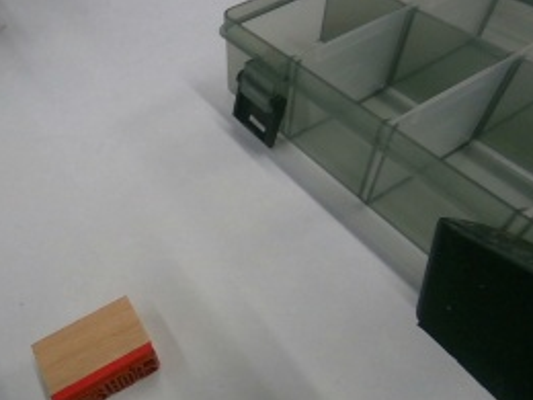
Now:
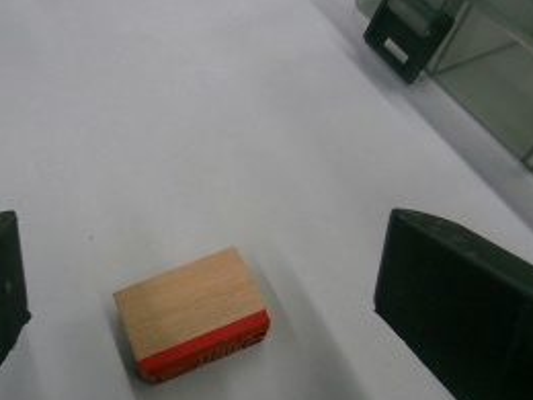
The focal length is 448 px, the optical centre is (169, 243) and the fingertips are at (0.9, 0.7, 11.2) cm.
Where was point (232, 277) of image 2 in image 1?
[124, 320]
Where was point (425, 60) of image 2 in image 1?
[275, 130]
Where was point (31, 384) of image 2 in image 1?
out of view
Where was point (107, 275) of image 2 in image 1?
[32, 332]
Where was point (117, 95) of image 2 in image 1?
[41, 184]
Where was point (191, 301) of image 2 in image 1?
[91, 343]
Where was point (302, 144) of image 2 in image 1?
[188, 206]
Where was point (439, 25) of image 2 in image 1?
[275, 104]
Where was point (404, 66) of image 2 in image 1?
[263, 135]
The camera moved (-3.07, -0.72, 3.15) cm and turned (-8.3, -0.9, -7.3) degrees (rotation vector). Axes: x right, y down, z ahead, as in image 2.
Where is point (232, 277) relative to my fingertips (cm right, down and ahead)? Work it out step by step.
Match in image 1: (124, 320)
Lens distortion: small
Corrected for the turn = (124, 320) rotated by (8.3, 0.9, 7.3) degrees = (126, 249)
Shift in x = 126 − 232 = -106 px
Pixels from centre = 126 − 169 = -43 px
Depth = (focal length × move right − pixels from centre × move ahead) ÷ shift = (448 × (-3.07) − (-43) × 3.15) ÷ (-106) = (-1375.36 − (-135.45)) ÷ (-106) = -1239.91 ÷ (-106) = 11.7 cm
Right of the camera = (x − centre x) × depth ÷ focal length = (232 − 169) × 11.7 ÷ 448 = 1.6 cm
Down from the camera = (y − centre y) × depth ÷ focal length = (277 − 243) × 11.7 ÷ 448 = 0.9 cm
From the fingertips = (right, down, depth) − fingertips = (1.6, 0.9, 11.7) − (0.9, 0.7, 11.2) = (0.7, 0.2, 0.5) cm
Between the fingers? yes
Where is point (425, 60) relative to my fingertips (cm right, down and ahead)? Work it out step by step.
Match in image 1: (275, 130)
Lens distortion: small
Corrected for the turn = (275, 130) rotated by (8.3, 0.9, 7.3) degrees = (306, 73)
Shift in x = 306 − 425 = -119 px
Pixels from centre = 306 − 169 = 137 px
Depth = (focal length × move right − pixels from centre × move ahead) ÷ shift = (448 × (-3.07) − 137 × 3.15) ÷ (-119) = (-1375.36 − 431.55) ÷ (-119) = -1806.91 ÷ (-119) = 15.2 cm
Right of the camera = (x − centre x) × depth ÷ focal length = (425 − 169) × 15.2 ÷ 448 = 8.7 cm
Down from the camera = (y − centre y) × depth ÷ focal length = (60 − 243) × 15.2 ÷ 448 = -6.2 cm
From the fingertips = (right, down, depth) − fingertips = (8.7, -6.2, 15.2) − (0.9, 0.7, 11.2) = (7.8, -6.9, 4.0) cm
Between the fingers? no
